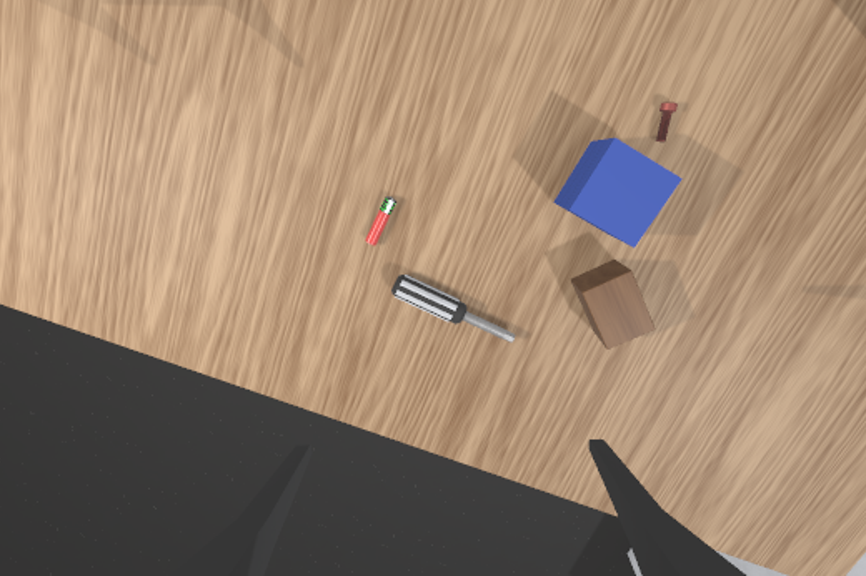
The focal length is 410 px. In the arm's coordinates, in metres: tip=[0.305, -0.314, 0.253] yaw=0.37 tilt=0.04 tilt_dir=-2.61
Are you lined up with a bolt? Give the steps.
Bolt: at (665, 119)
Going straight down, the gripper lands at: (460, 269)
Gap right in the image ~ 0.166 m
Gap up in the image ~ 0.126 m
Image right, in the arm's axes = (cos(yaw), sin(yaw)) = (cos(0.37), sin(0.37)) = (0.932, 0.362)
Image up, in the arm's axes = (-sin(yaw), cos(yaw)) = (-0.362, 0.932)
Move = gap right * image right + gap up * image up = 0.166 * (0.932, 0.362) + 0.126 * (-0.362, 0.932) = (0.109, 0.178) m
New position = tip + move = (0.305, -0.314) + (0.109, 0.178) = (0.414, -0.136) m
Distance to move = sqrt(0.109**2 + 0.178**2) = 0.209 m
Lined up (within 0.02 m)? 0.209 >= 0.02, so no
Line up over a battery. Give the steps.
Battery: at (380, 220)
Going straight down, the gripper lands at: (460, 269)
Gap right in the image ~ -0.068 m
Gap up in the image ~ 0.046 m
Image right, in the arm's axes = (cos(yaw), sin(yaw)) = (cos(0.37), sin(0.37)) = (0.932, 0.362)
Image up, in the arm's axes = (-sin(yaw), cos(yaw)) = (-0.362, 0.932)
Move = gap right * image right + gap up * image up = -0.068 * (0.932, 0.362) + 0.046 * (-0.362, 0.932) = (-0.080, 0.018) m
New position = tip + move = (0.305, -0.314) + (-0.080, 0.018) = (0.225, -0.296) m
Distance to move = sqrt((-0.080)**2 + 0.018**2) = 0.082 m
Lined up before moving (within 0.02 m)? 0.082 >= 0.02, so no
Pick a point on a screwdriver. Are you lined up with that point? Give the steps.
Screwdriver: at (442, 305)
Going straight down, the gripper lands at: (460, 269)
Gap right in the image ~ -0.015 m
Gap up in the image ~ -0.028 m
Image right, in the arm's axes = (cos(yaw), sin(yaw)) = (cos(0.37), sin(0.37)) = (0.932, 0.362)
Image up, in the arm's axes = (-sin(yaw), cos(yaw)) = (-0.362, 0.932)
Move = gap right * image right + gap up * image up = -0.015 * (0.932, 0.362) + (-0.028) * (-0.362, 0.932) = (-0.004, -0.032) m
New position = tip + move = (0.305, -0.314) + (-0.004, -0.032) = (0.301, -0.346) m
Distance to move = sqrt((-0.004)**2 + (-0.032)**2) = 0.032 m
Lined up (within 0.02 m)? 0.032 >= 0.02, so no
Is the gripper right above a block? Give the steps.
Block: at (613, 303)
Going straight down, the gripper lands at: (460, 269)
Gap right in the image ~ 0.128 m
Gap up in the image ~ -0.019 m
Image right, in the arm's axes = (cos(yaw), sin(yaw)) = (cos(0.37), sin(0.37)) = (0.932, 0.362)
Image up, in the arm's axes = (-sin(yaw), cos(yaw)) = (-0.362, 0.932)
Move = gap right * image right + gap up * image up = 0.128 * (0.932, 0.362) + (-0.019) * (-0.362, 0.932) = (0.126, 0.029) m
New position = tip + move = (0.305, -0.314) + (0.126, 0.029) = (0.431, -0.285) m
Distance to move = sqrt(0.126**2 + 0.029**2) = 0.129 m
Lined up (within 0.02 m)? 0.129 >= 0.02, so no
